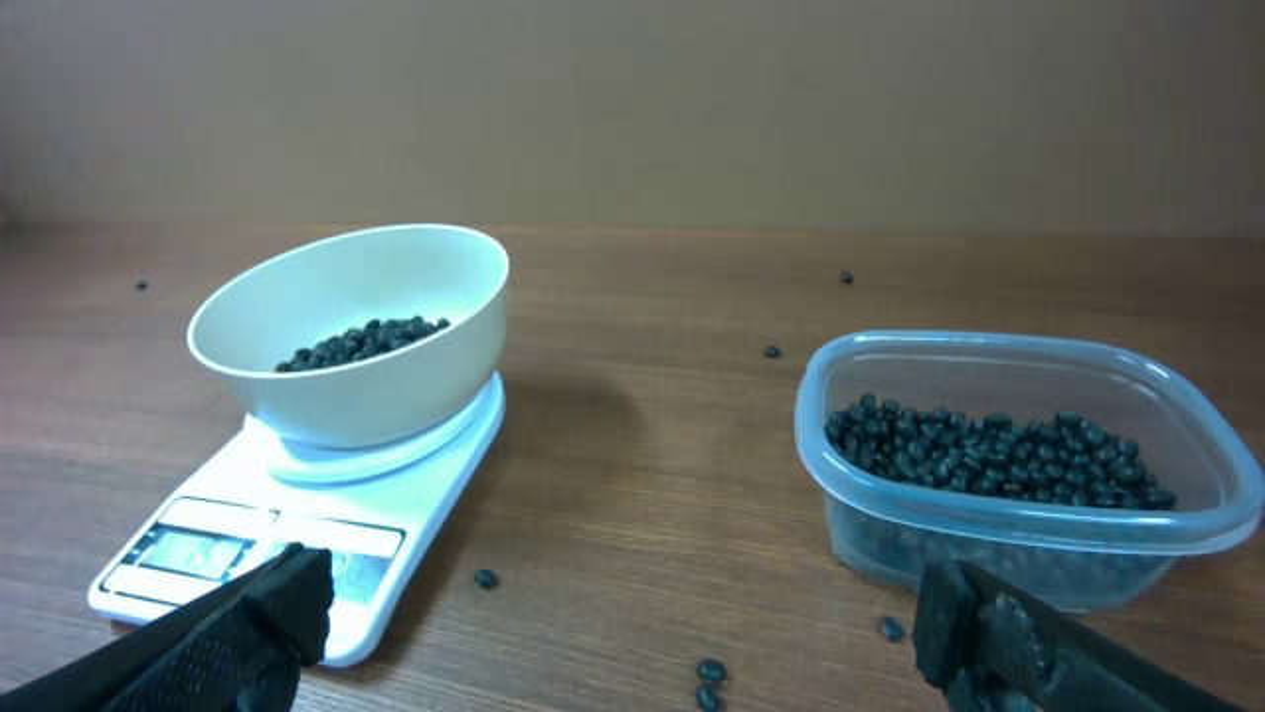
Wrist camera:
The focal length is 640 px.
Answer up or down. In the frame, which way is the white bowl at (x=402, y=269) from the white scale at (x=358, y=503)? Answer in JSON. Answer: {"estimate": "up"}
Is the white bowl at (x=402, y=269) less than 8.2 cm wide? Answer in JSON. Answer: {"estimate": false}
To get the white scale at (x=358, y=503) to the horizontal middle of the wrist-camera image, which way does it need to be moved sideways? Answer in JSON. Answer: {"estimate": "right"}
